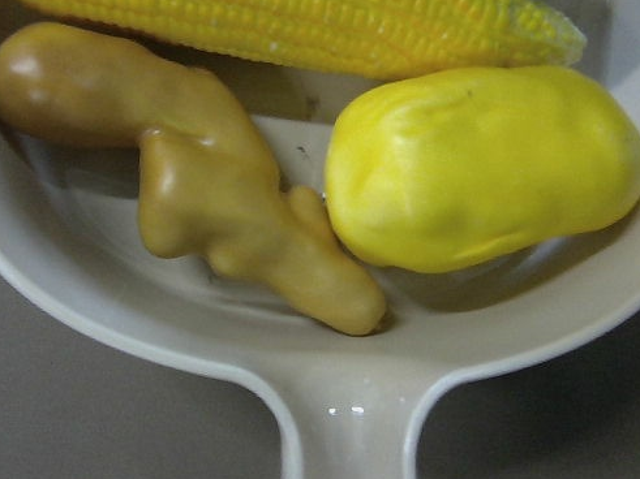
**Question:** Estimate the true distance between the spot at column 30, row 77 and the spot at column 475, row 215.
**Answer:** 12.5 cm

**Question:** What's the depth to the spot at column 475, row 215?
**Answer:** 16.1 cm

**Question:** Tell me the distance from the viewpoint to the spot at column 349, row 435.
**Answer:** 14.3 cm

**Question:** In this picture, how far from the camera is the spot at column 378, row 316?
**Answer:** 18.1 cm

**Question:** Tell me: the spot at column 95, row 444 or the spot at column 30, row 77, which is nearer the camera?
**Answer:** the spot at column 30, row 77

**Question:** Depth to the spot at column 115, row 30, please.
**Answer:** 17.6 cm

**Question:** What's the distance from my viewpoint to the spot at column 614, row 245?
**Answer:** 19.0 cm

